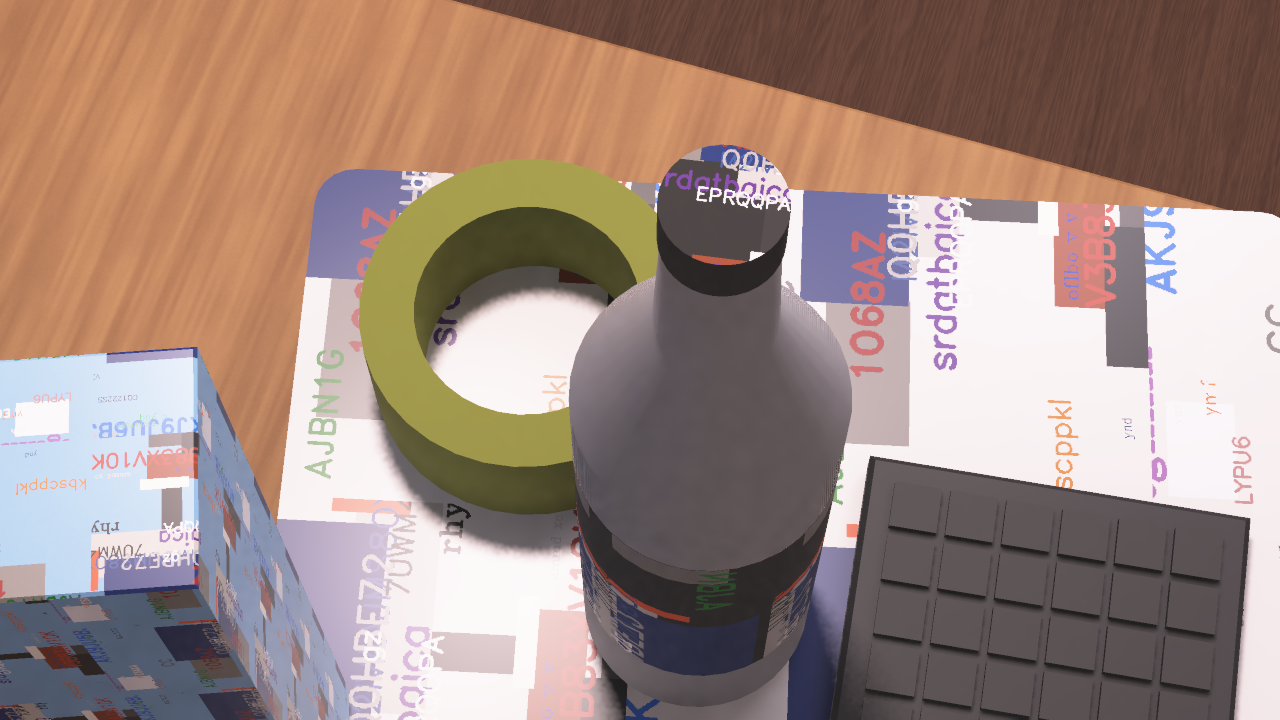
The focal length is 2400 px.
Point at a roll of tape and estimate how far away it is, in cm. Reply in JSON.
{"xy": [460, 254], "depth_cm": 83.1}
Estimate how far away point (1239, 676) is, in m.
0.803
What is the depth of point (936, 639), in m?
0.790
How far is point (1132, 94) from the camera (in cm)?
195.7
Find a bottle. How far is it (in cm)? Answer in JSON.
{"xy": [707, 443], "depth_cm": 60.5}
